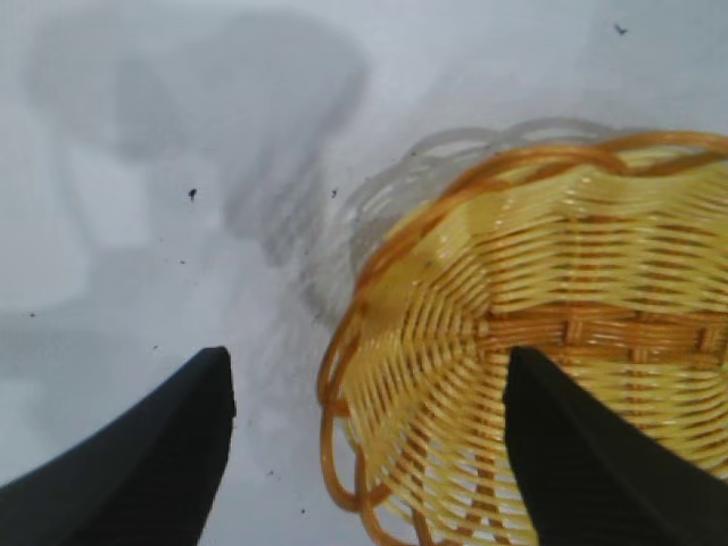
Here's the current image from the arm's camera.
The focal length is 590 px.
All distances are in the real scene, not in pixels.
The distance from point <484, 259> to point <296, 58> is seven centimetres.
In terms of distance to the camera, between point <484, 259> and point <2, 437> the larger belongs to point <2, 437>.
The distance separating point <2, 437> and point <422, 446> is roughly twelve centimetres.
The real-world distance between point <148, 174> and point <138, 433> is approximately nine centimetres.
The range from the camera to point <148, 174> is sixteen centimetres.
